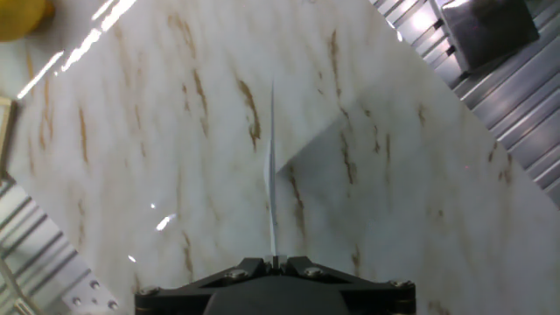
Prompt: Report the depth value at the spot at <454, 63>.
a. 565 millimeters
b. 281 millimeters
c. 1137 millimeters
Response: a

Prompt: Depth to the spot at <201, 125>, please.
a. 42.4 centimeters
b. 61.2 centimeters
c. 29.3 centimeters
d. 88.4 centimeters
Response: b

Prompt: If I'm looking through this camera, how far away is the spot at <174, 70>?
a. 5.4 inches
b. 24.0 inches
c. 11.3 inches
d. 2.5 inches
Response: b

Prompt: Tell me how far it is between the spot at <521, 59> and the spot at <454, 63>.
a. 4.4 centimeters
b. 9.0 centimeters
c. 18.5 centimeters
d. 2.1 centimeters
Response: b

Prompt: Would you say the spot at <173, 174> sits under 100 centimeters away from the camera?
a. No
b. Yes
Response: b

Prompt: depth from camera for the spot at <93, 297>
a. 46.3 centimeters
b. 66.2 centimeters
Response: b

